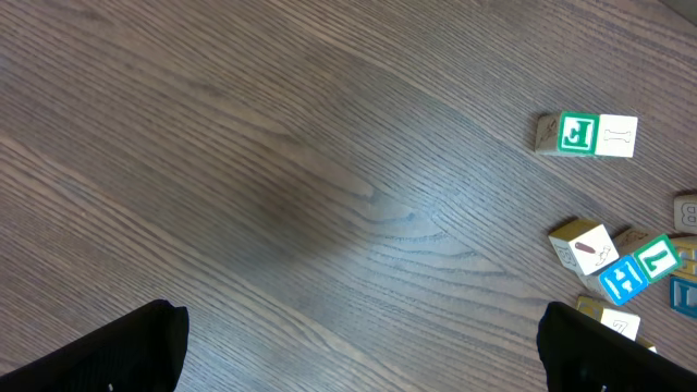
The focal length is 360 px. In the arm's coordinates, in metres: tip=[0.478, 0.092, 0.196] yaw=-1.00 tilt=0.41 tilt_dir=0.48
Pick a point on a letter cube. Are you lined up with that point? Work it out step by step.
Letter cube: at (582, 241)
Going straight down, the gripper lands at: (339, 226)
Offset right in the picture ≈ 0.187 m
Offset up in the picture ≈ -0.006 m
Picture right, in the arm's axes = (cos(yaw), sin(yaw)) = (cos(-1.00), sin(-1.00)) = (0.540, -0.841)
Picture up, in the arm's axes = (-sin(yaw), cos(yaw)) = (0.841, 0.540)
Move = offset right · picture right + offset up · picture up = 0.187 · (0.540, -0.841) + (-0.006) · (0.841, 0.540) = (0.096, -0.161) m
New position = tip + move = (0.478, 0.092) + (0.096, -0.161) = (0.574, -0.069) m
Distance to move = √(0.096² + (-0.161)²) = 0.187 m
Lined up (within 0.02 m)? 0.187 ≥ 0.02, so no
